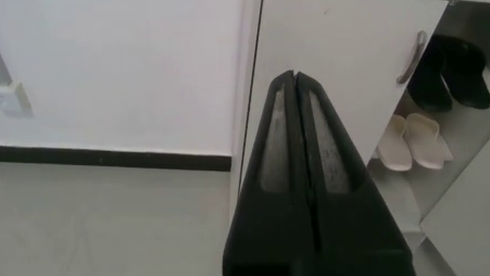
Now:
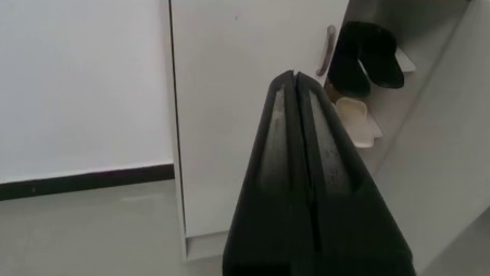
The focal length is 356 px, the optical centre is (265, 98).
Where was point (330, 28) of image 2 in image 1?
[421, 34]
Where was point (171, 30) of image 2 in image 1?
[259, 18]
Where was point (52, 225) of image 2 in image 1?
[113, 195]
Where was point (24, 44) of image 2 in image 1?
[116, 22]
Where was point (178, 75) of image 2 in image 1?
[258, 64]
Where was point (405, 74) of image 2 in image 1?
out of view
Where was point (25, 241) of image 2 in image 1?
[89, 206]
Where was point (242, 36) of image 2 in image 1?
[328, 32]
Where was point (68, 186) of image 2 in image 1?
[132, 162]
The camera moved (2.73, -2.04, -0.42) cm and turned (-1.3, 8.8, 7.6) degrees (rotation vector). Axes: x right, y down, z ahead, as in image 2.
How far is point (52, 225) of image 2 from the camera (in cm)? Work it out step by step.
In image 1: (113, 195)
Lens distortion: small
With the camera's turn undone = (113, 195) rotated by (1.3, -8.8, -7.6) degrees = (60, 218)
Shift in x = 60 − 52 = 8 px, too small to triangulate
Depth by eye ≈ 93.2 cm
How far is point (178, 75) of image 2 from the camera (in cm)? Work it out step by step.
In image 1: (258, 64)
Lens distortion: small
With the camera's turn undone = (258, 64) rotated by (1.3, -8.8, -7.6) degrees = (198, 60)
Shift in x = 198 − 178 = 20 px
Pixels from centre = 198 − 265 = -67 px
Depth = (focal length × move right − pixels from centre × move ahead) ÷ shift = (356 × 2.73 − (-67) × (-0.42)) ÷ 20 = (971.88 − 28.14) ÷ 20 = 943.74 ÷ 20 = 47.2 cm
